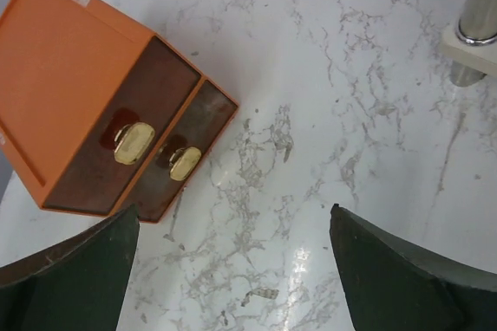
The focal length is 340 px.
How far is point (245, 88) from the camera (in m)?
0.380
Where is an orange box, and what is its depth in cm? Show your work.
Position in the image: (103, 119)
Edge pixels: (35, 201), (142, 25)
Apparent size = sqrt((142 - 35)^2 + (201 - 25)^2) = 206 px
Physical size: about 16.0 cm
Distance from the camera = focal length * physical size / apparent size = 340 * 16.0 / 206 = 26.4 cm
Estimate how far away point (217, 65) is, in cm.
40.6
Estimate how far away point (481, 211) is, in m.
0.257
